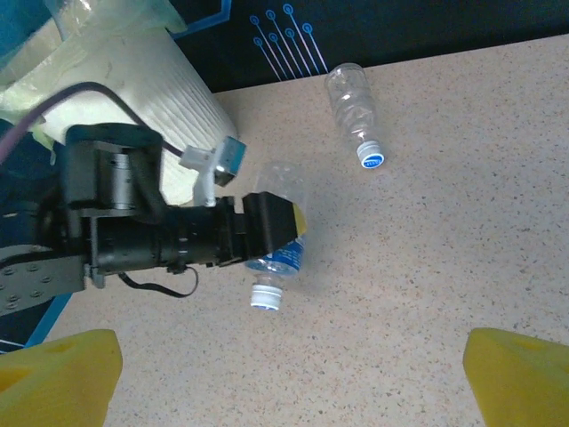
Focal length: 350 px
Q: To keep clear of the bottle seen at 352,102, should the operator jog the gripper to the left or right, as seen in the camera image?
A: left
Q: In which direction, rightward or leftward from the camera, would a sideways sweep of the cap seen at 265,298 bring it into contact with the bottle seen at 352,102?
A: rightward
